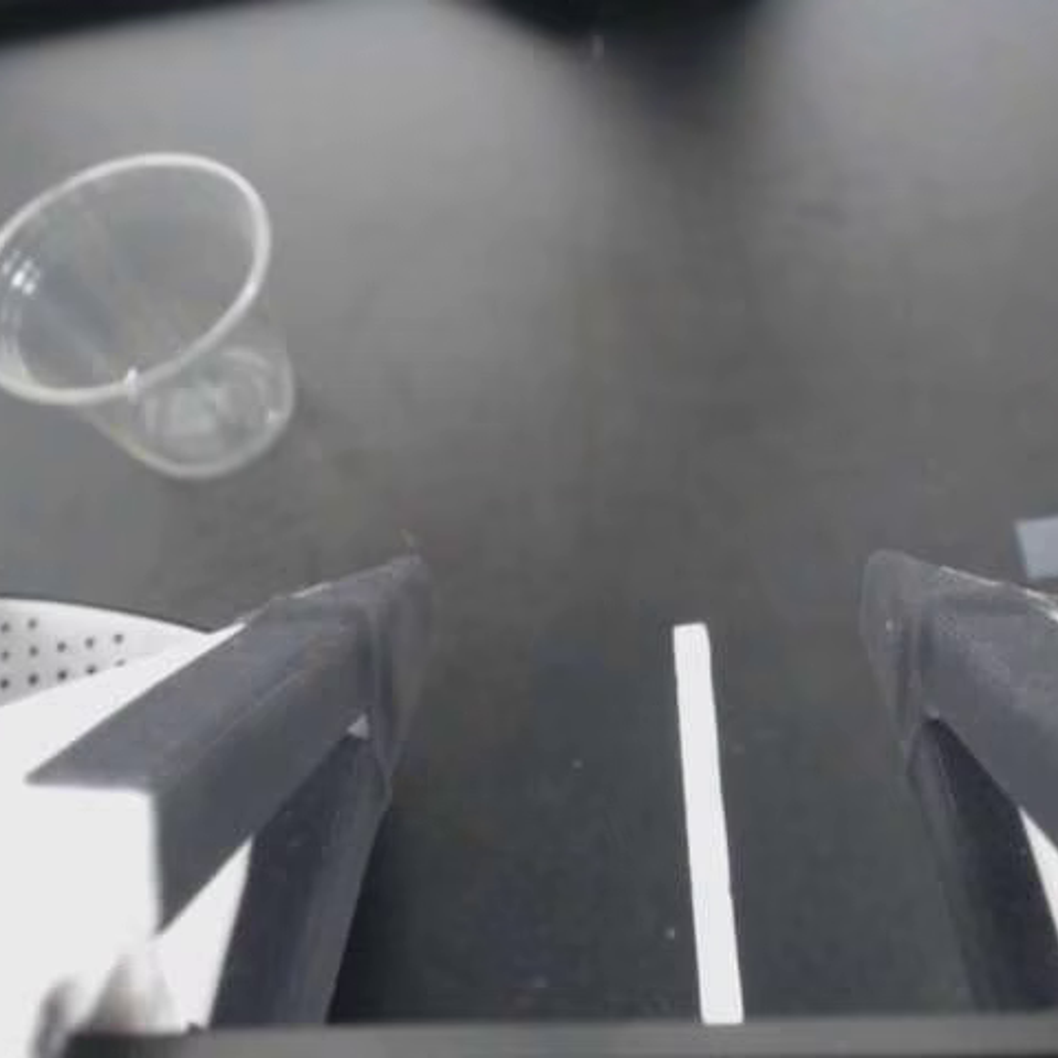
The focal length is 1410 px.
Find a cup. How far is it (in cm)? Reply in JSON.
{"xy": [131, 309], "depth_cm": 46.5}
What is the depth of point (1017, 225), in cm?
45.3
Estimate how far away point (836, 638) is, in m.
0.390
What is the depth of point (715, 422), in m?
0.432
